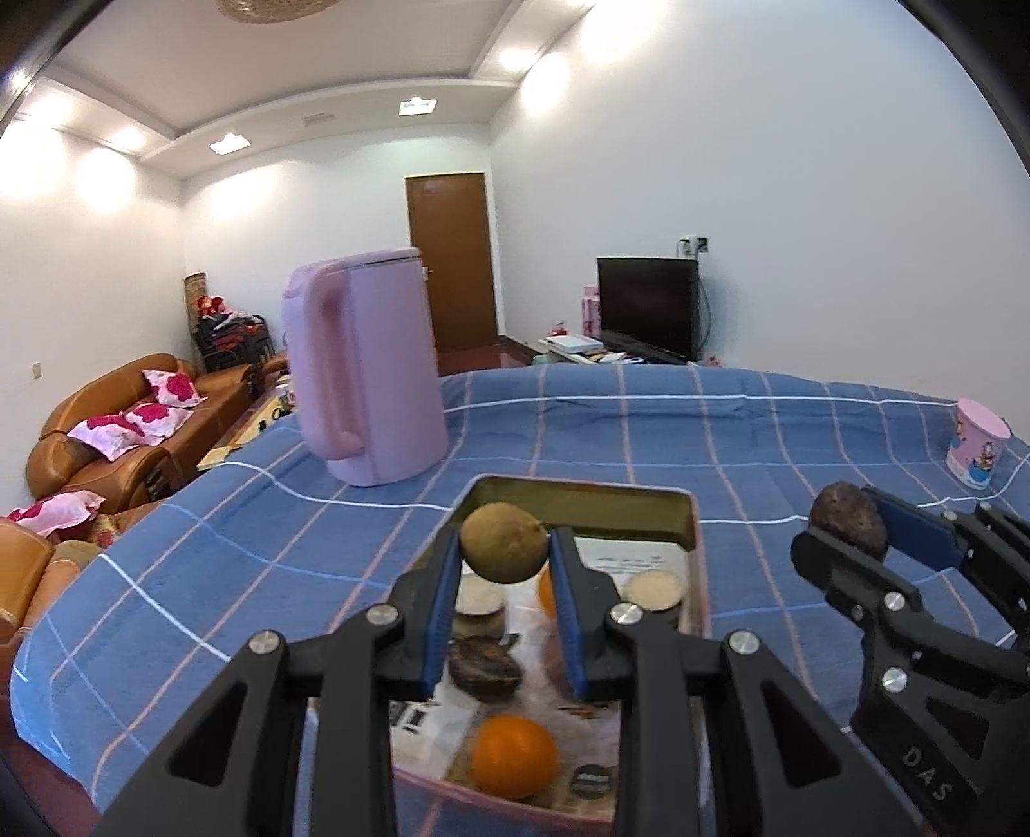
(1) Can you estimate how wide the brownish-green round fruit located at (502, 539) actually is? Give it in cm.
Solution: 2.7 cm.
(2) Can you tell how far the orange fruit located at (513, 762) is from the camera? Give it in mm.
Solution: 111 mm.
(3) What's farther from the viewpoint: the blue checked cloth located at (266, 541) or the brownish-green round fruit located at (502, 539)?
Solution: The blue checked cloth.
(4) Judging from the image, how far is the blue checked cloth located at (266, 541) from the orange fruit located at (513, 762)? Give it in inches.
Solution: 10.4 in.
